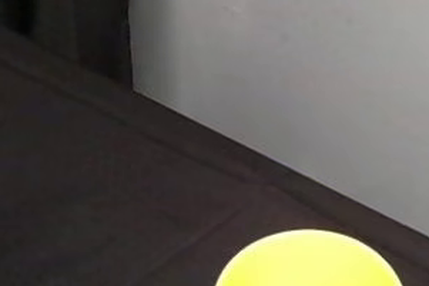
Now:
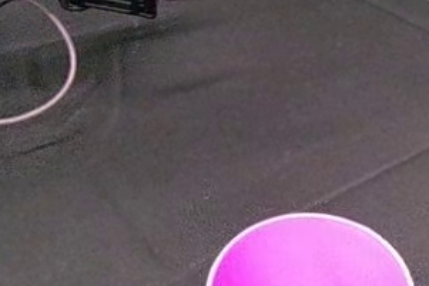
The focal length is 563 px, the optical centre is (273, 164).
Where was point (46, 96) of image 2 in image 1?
out of view
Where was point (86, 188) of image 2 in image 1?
out of view
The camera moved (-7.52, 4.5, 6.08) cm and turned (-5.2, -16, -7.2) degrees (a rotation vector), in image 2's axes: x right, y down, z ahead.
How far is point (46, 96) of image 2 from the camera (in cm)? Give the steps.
Same point in image 1: out of view, so can't triangulate
Depth ≈ 40.3 cm
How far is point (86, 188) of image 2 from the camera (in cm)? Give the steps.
Same point in image 1: out of view, so can't triangulate
Depth ≈ 32.7 cm
